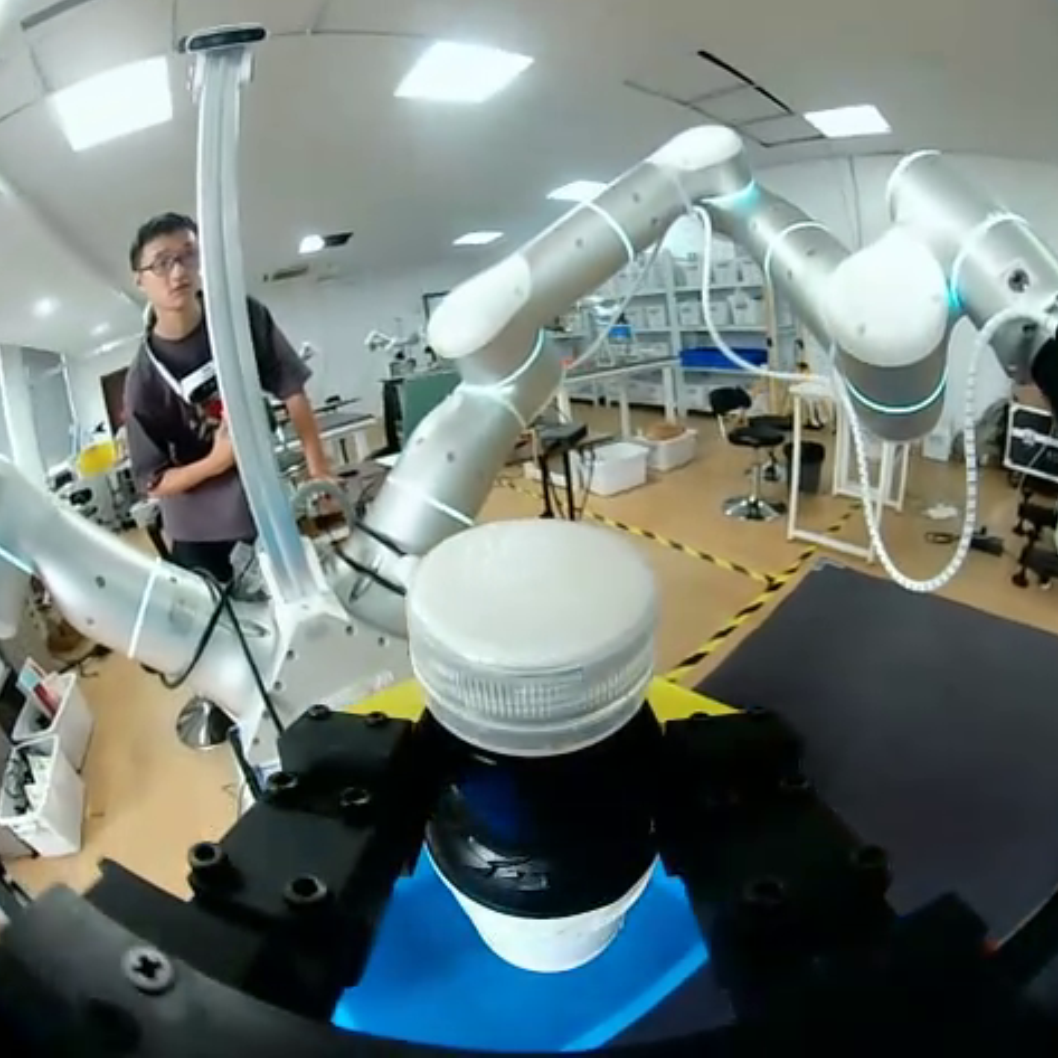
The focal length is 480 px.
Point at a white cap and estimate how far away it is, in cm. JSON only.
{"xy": [529, 611], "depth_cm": 7.6}
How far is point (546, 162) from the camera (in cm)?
320.7
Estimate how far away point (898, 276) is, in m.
0.239
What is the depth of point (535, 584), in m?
0.082
